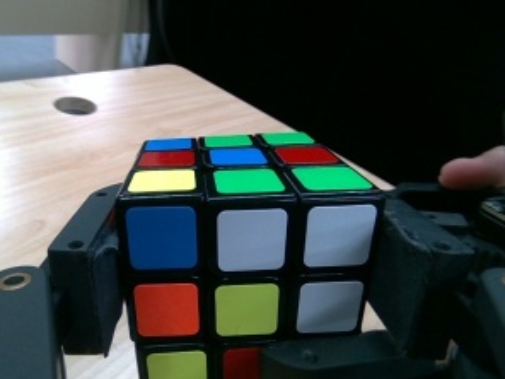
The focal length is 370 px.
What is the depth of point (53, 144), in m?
0.37
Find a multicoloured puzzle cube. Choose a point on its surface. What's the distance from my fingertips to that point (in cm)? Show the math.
Where the fingertips would meet: at (233, 211), depth ≈ 11.2 cm
Multicoloured puzzle cube: at (249, 214), depth ≈ 7.7 cm
Forward = object depth - fingertip depth = 7.7 - 11.2 = -3.5 cm
Right of the fingertips ≈ 0.0 cm
Down from the fingertips ≈ 0.0 cm
Total distance = √(forward² + right² + down²) = √((-3.5)² + 0.0² + 0.0²) = 3.5 cm
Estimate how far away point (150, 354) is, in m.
0.09
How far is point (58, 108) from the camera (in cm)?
43.3
